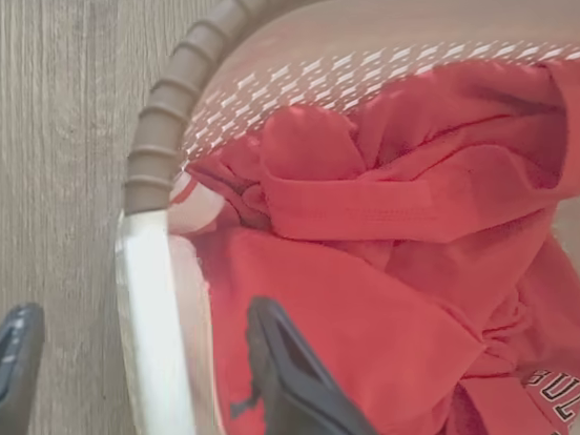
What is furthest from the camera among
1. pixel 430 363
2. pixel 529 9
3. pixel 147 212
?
pixel 430 363

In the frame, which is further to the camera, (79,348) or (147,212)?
(79,348)

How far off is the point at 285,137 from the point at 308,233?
0.04 meters

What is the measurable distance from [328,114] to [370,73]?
0.074ft

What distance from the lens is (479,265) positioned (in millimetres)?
259

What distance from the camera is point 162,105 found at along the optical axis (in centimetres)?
11.3

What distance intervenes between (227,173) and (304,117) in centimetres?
3.9

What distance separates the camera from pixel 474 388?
277 millimetres

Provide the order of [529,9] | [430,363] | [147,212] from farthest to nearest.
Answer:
[430,363] → [529,9] → [147,212]

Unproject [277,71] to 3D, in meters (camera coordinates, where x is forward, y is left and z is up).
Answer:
(0.199, 0.006, 0.054)

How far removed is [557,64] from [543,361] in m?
0.17

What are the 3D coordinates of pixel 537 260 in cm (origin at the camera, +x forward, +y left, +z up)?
(32.8, -13.5, -2.5)

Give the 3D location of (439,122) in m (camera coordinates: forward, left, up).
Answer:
(0.237, -0.060, 0.039)

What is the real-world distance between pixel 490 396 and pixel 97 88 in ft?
0.83

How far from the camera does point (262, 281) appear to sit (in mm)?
208

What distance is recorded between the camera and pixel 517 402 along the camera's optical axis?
0.958 ft

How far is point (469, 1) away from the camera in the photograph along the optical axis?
0.631 feet

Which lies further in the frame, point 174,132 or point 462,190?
point 462,190

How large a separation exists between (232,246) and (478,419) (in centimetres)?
15.5

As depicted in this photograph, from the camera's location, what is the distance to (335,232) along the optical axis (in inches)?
8.97

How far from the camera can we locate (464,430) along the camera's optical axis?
0.888 feet

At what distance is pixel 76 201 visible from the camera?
24.2cm

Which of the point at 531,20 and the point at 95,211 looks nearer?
the point at 531,20
